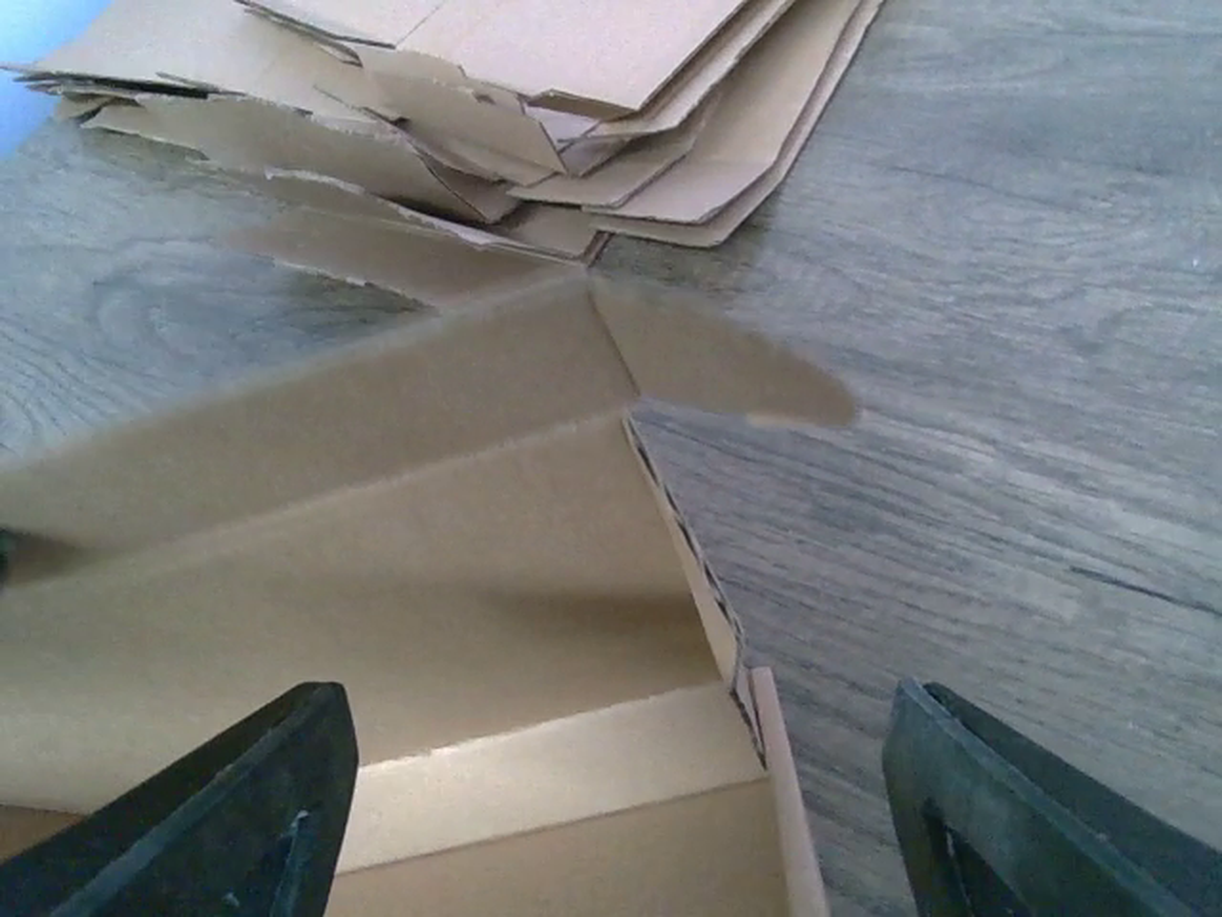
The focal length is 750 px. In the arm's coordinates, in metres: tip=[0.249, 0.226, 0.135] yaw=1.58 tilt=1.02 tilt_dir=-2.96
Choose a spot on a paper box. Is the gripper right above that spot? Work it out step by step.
Paper box: at (566, 797)
Going straight down, the gripper lands at: (744, 827)
Gap right in the image ≈ -0.049 m
Gap up in the image ≈ 0.008 m
Image right, in the arm's axes = (cos(yaw), sin(yaw)) = (cos(1.58), sin(1.58)) = (-0.009, 1.000)
Image up, in the arm's axes = (-sin(yaw), cos(yaw)) = (-1.000, -0.009)
Move = gap right × image right + gap up × image up = -0.049 × (-0.009, 1.000) + 0.008 × (-1.000, -0.009) = (-0.008, -0.049) m
New position = tip + move = (0.249, 0.226) + (-0.008, -0.049) = (0.241, 0.177) m
Length of the move = √((-0.008)² + (-0.049)²) = 0.050 m
Lined up (within 0.02 m)? 0.050 ≥ 0.02, so no
